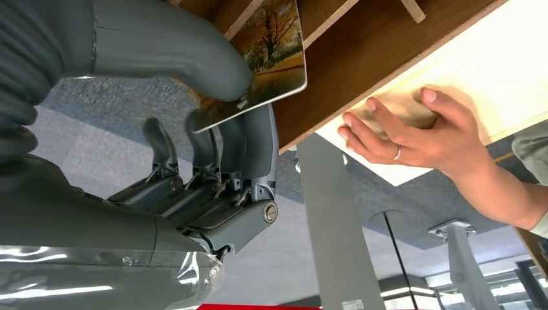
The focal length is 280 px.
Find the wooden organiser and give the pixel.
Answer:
(388, 44)

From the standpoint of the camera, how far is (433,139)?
0.291m

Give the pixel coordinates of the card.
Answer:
(269, 54)

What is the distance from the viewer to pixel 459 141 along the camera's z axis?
294 millimetres
